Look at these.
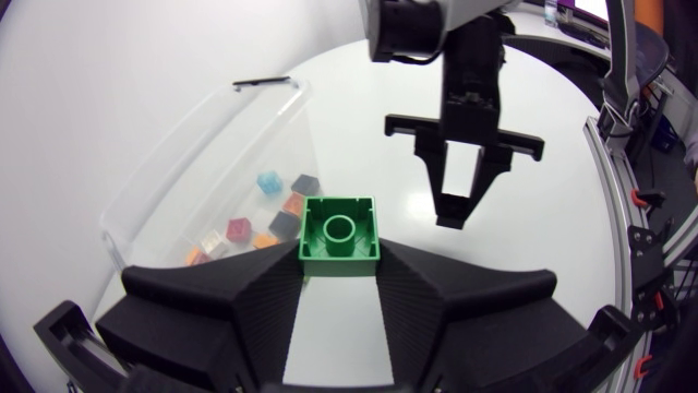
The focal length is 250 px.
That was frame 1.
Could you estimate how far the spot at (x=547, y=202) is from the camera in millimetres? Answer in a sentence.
It's about 271 mm away.
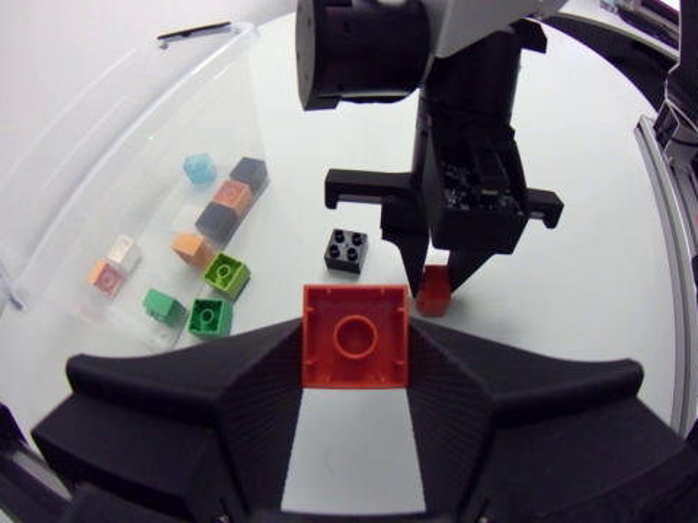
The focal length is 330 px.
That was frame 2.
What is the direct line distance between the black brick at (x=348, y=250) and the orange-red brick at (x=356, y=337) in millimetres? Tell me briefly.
Best guess: 186 mm.
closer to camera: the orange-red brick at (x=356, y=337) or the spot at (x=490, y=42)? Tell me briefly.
Looks like the orange-red brick at (x=356, y=337).
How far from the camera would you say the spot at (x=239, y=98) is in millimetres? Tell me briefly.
Roughly 253 mm.
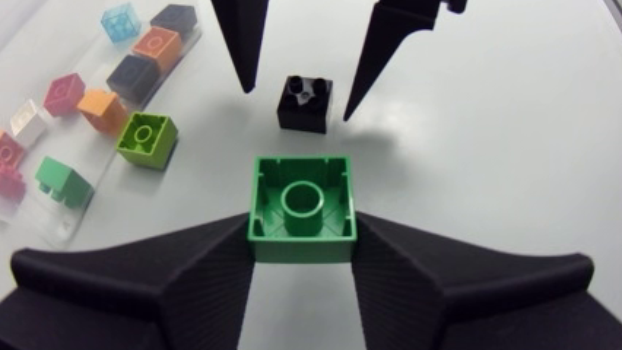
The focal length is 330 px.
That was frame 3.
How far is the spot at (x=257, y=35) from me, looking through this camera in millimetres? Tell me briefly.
Around 197 mm.
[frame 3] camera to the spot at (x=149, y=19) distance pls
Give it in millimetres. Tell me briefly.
Roughly 199 mm.
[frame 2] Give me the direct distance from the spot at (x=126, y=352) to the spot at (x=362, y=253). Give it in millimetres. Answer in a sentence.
It's about 259 mm.
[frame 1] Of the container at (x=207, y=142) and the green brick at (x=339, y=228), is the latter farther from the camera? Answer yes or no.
no
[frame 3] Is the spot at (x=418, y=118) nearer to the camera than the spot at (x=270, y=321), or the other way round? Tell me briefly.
The spot at (x=270, y=321), I think.
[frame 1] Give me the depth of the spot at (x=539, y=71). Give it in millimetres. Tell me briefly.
Looks like 508 mm.
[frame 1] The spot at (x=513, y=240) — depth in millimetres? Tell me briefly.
Roughly 255 mm.
